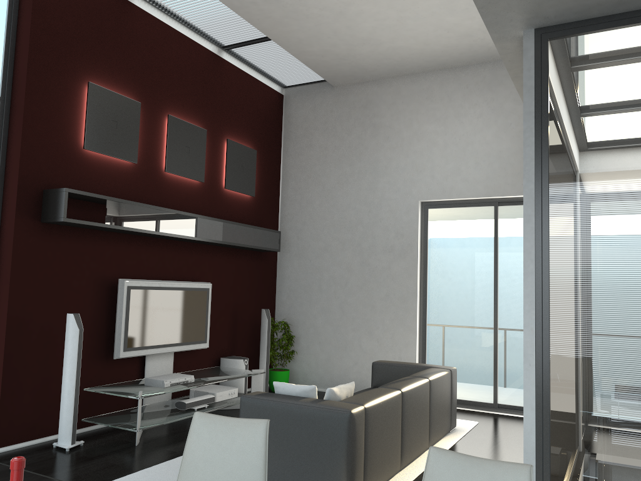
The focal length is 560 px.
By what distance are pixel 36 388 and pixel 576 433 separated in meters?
4.53

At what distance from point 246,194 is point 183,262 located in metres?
1.54

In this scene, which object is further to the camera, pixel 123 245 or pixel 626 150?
pixel 123 245

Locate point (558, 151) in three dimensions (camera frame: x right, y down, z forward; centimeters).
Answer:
(108, -40, 251)

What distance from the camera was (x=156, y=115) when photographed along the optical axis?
20.8ft

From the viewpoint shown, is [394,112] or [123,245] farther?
[394,112]

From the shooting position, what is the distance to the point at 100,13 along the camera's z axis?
18.6 ft

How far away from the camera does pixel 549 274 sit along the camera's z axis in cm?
248

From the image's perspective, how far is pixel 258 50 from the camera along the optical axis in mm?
7421

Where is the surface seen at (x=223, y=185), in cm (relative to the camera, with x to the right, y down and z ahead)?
(-130, -73, 741)

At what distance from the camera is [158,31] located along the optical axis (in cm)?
640

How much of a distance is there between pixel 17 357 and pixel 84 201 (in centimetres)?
157

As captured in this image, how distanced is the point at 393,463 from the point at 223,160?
15.1 feet

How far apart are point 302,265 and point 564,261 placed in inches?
238

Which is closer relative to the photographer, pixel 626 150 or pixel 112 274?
pixel 626 150

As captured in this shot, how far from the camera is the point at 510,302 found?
23.0 ft

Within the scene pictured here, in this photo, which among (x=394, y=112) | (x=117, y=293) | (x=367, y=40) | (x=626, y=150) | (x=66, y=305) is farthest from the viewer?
(x=394, y=112)

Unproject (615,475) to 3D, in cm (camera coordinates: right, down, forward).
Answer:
(122, 97, 229)

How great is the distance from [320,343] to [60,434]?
12.9 ft

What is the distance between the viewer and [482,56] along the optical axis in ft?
23.4

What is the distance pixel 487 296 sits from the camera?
7.12 metres

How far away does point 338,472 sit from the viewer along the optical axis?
3.63m

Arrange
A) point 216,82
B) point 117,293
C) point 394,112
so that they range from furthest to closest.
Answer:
point 394,112 → point 216,82 → point 117,293
